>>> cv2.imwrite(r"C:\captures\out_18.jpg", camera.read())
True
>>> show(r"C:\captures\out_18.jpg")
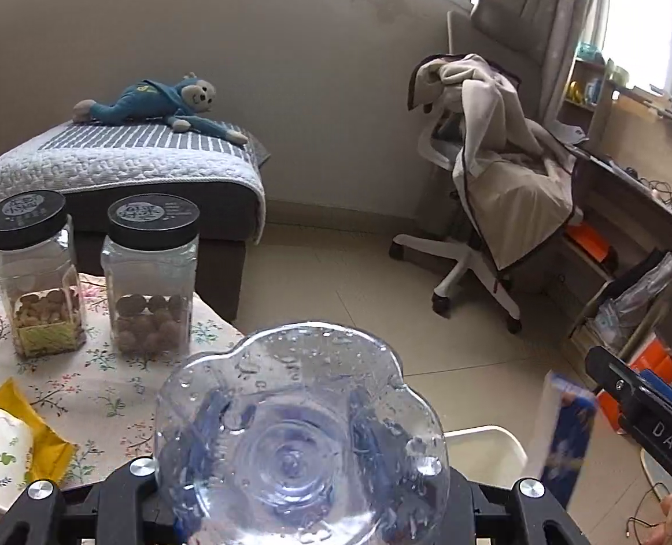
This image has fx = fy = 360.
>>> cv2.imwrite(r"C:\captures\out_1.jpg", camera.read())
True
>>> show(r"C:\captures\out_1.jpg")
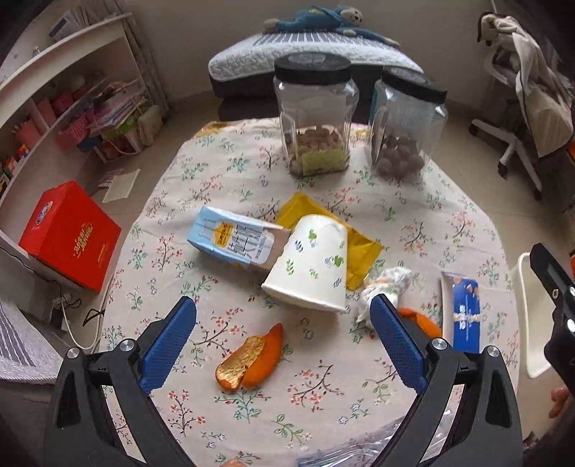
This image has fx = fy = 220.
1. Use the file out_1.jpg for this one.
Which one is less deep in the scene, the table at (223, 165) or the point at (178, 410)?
The point at (178, 410).
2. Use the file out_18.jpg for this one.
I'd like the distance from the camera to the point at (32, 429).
20.4 cm.
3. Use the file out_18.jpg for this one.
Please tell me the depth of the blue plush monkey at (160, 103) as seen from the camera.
73.0 cm.
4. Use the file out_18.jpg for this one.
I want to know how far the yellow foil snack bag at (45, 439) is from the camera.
20.3 cm.
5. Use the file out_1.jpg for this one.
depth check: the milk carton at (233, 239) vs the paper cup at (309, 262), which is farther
The milk carton.
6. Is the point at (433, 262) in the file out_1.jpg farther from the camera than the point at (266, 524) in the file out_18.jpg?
Yes.
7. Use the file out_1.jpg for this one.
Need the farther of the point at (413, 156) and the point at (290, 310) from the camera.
The point at (413, 156).
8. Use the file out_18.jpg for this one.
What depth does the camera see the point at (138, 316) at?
31.5 cm.
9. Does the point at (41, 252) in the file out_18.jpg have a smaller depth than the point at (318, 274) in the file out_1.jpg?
No.
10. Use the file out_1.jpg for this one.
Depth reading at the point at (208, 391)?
18.5 cm.
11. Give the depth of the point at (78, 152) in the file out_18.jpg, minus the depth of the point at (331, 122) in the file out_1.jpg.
25.1 cm.
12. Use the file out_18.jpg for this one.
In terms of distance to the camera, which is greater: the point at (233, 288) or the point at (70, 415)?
The point at (233, 288).
